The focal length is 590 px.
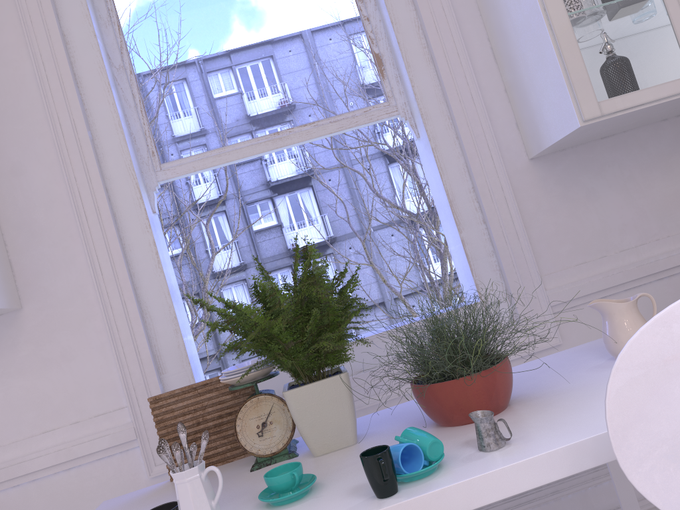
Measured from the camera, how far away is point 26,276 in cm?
194

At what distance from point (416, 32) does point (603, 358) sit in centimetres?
131

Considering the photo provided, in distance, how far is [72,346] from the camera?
1931 millimetres

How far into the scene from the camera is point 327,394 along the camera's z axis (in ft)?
4.58

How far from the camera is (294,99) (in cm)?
221

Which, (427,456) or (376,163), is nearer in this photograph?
(427,456)

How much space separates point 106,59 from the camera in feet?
6.94

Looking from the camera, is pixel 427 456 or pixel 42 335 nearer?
pixel 427 456

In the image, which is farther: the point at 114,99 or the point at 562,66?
the point at 114,99

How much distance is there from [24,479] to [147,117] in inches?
50.7

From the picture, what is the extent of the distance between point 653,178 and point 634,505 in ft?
3.68

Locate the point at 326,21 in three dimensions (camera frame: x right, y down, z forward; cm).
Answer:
(-5, -89, 224)

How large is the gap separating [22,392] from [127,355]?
35cm

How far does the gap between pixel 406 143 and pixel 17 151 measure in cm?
248

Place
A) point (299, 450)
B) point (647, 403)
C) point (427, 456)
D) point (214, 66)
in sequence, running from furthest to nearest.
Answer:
point (214, 66) > point (299, 450) > point (427, 456) > point (647, 403)

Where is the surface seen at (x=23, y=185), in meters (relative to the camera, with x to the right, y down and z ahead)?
(-1.06, -0.23, 1.96)

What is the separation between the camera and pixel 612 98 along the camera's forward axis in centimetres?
172

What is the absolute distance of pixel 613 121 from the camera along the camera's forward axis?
1815 millimetres

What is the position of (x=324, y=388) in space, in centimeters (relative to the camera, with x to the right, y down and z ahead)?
(-4, 32, 139)

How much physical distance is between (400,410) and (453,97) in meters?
1.12

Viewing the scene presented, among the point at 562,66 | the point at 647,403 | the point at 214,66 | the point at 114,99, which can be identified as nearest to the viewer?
the point at 647,403

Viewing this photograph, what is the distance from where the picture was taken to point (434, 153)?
6.92 ft

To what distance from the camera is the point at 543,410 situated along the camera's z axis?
123 cm
